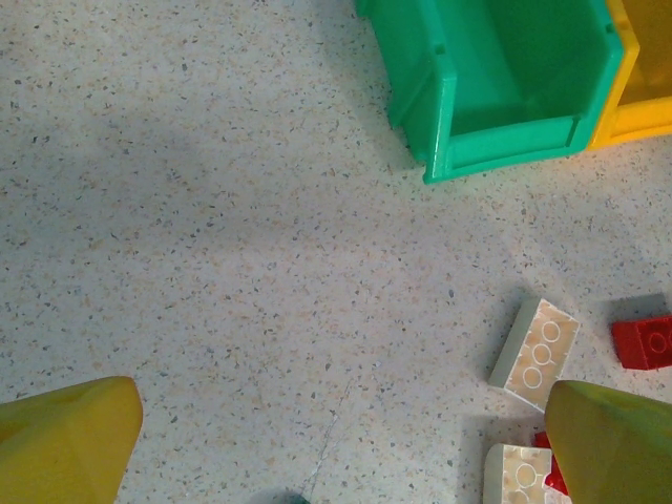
Q1. For my depth test, please say which of the point at (1, 301) and the point at (588, 344) is the farther object.
[A] the point at (588, 344)
[B] the point at (1, 301)
A1. A

Q2. Please tell me the depth of the point at (293, 404) as seen from the camera.
[A] 13.0 centimeters
[B] 44.7 centimeters
[C] 24.1 centimeters
[D] 7.0 centimeters
A2. C

Q3. From where this photo was taken, how far away is the point at (531, 86)?
[A] 115.5 centimeters
[B] 30.2 centimeters
[C] 59.1 centimeters
A3. B

Q4. Going by depth from the camera, is the point at (225, 373) the nearer one relative to the point at (328, 55)?
[A] Yes
[B] No
A4. A

Q5. Tell me the distance between the point at (225, 373) and the point at (328, 55).
[A] 35.7 centimeters
[B] 14.4 centimeters
[C] 22.7 centimeters
[D] 9.2 centimeters
A5. C

Q6. The point at (633, 333) is how far from the camera?
[A] 49.7 centimeters
[B] 26.9 centimeters
A6. B

Q7. In three-dimensional space, how far apart are the point at (293, 404) and the point at (588, 344)?
[A] 20.8 centimeters
[B] 5.9 centimeters
[C] 11.1 centimeters
[D] 39.1 centimeters
A7. A

Q8. how far away is the point at (531, 86) from the point at (1, 301)
[A] 26.1 centimeters
[B] 18.3 centimeters
[C] 37.3 centimeters
A8. C

